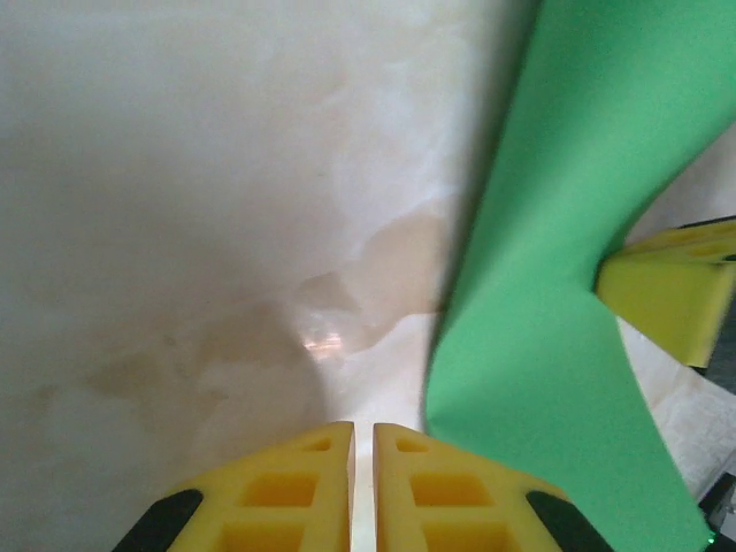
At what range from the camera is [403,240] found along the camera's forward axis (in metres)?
0.10

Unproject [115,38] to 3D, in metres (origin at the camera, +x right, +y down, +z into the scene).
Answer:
(-0.032, -0.031, 0.058)

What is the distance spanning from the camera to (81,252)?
62 millimetres

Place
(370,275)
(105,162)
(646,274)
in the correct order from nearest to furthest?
(105,162) < (370,275) < (646,274)

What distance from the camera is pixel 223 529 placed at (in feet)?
0.19

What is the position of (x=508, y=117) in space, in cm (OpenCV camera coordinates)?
(3.5, -3.8, 10.6)

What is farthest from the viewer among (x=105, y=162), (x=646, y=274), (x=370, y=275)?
(x=646, y=274)

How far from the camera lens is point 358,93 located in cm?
8.2

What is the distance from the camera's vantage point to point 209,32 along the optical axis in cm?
6.4

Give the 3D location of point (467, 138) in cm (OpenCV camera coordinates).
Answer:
(2.4, -3.2, 10.1)

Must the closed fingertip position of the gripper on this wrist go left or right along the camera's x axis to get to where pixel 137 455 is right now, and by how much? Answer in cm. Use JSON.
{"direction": "left", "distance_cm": 3.8}

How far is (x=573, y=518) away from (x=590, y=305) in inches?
4.48

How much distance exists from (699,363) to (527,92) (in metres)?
0.09

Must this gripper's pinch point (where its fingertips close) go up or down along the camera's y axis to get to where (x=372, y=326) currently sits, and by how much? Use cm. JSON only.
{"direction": "up", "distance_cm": 2.4}

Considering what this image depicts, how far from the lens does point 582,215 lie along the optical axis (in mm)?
131

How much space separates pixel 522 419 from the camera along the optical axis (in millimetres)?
143

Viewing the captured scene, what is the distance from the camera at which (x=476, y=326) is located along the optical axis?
12.0 centimetres

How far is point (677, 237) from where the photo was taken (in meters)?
0.16

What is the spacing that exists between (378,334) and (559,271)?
70 mm

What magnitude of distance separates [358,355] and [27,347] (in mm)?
59

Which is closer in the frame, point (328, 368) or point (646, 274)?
point (328, 368)

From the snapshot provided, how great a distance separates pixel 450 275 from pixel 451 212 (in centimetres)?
1.6

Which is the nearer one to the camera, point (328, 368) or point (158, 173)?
point (158, 173)

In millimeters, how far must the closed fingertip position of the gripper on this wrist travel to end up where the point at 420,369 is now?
27

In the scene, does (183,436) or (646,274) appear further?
(646,274)

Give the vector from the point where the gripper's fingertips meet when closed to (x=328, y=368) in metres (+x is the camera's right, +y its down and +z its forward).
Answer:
(-0.008, -0.016, 0.001)

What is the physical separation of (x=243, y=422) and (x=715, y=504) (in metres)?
0.53
